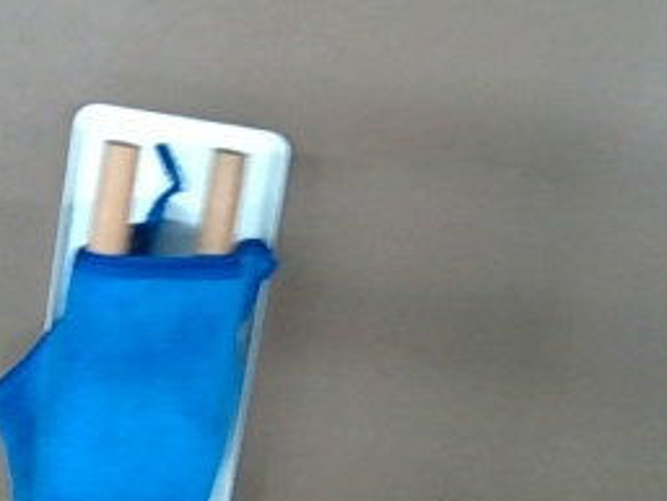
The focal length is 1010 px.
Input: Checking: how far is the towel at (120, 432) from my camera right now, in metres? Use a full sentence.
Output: The estimated depth of the towel at (120, 432) from the camera is 0.392 m.
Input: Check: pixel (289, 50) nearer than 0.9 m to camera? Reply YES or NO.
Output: YES
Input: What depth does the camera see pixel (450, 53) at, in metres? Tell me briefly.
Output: Judging by eye, pixel (450, 53) is 0.508 m from the camera.
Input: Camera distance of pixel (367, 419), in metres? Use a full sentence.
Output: Seen from the camera, pixel (367, 419) lies at a depth of 0.537 m.
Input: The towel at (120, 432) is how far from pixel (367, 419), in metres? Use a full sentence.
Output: The real-world distance between pixel (367, 419) and the towel at (120, 432) is approximately 0.177 m.
